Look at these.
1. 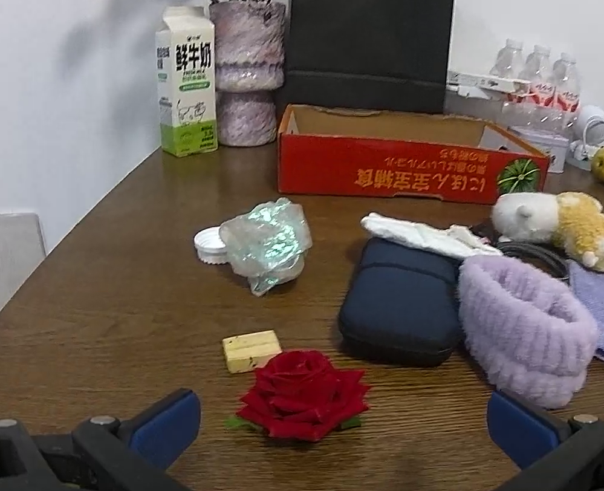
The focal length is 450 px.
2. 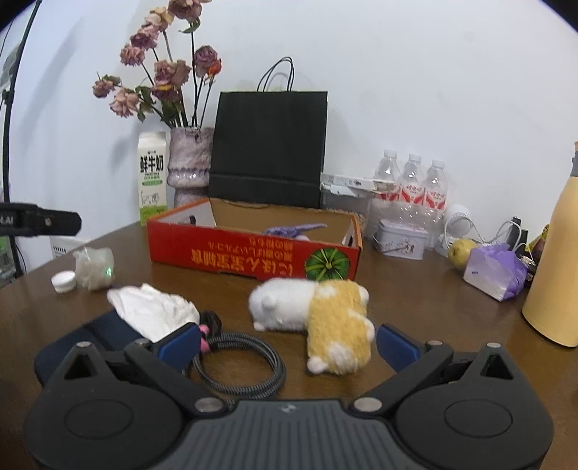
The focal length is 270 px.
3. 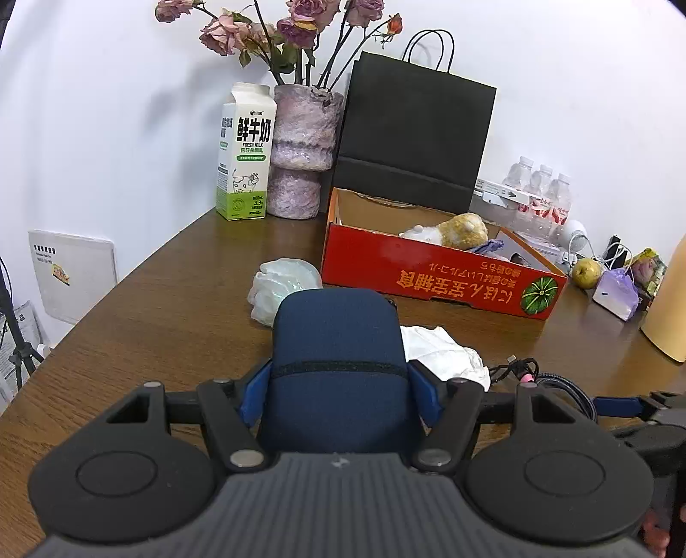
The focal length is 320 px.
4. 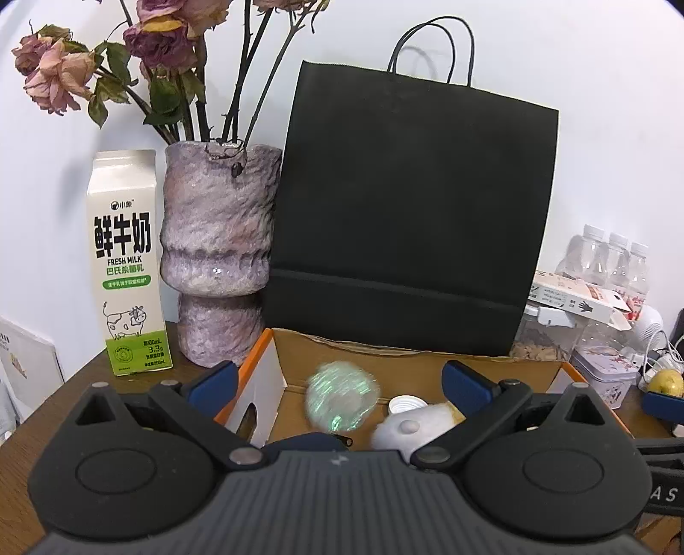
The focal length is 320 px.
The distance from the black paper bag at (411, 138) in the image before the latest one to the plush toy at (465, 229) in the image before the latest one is 20.0 cm.
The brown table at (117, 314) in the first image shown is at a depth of 29.5 cm.
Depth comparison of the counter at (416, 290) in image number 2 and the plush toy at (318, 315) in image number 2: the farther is the counter.
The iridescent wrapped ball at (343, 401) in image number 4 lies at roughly 26.2 cm from the camera.
